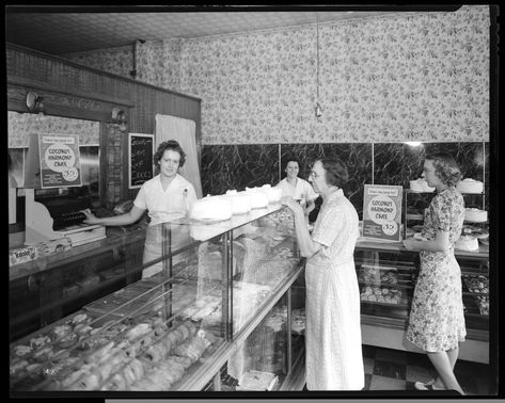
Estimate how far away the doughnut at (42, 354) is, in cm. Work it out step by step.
Endpoints: (33, 358), (52, 348)
Real size ≈ 8.6 cm
Size in the image = √((52 − 33)² + (358 − 348)²) = 21 px
Focal length ≈ 430 px
Distance = focal length × real size ÷ size in the image = 430 × 8.6 ÷ 21 = 176.1 cm
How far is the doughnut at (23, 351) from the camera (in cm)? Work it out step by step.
Endpoints: (12, 351), (32, 349)
Real size ≈ 7.8 cm
Size in the image = √((32 − 12)² + (351 − 349)²) = 20 px
Distance = focal length × real size ÷ size in the image = 430 × 7.8 ÷ 20 = 167.7 cm
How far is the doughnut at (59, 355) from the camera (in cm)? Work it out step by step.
Endpoints: (51, 360), (69, 352)
Real size ≈ 8.1 cm
Size in the image = √((69 − 51)² + (360 − 352)²) = 20 px
Distance = focal length × real size ÷ size in the image = 430 × 8.1 ÷ 20 = 174.2 cm
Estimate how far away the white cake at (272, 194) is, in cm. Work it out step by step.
Endpoints: (260, 189), (281, 189)
Real size ≈ 16.3 cm
Size in the image = 281 − 260 = 21 px
Distance = focal length × real size ÷ size in the image = 430 × 16.3 ÷ 21 = 333.8 cm
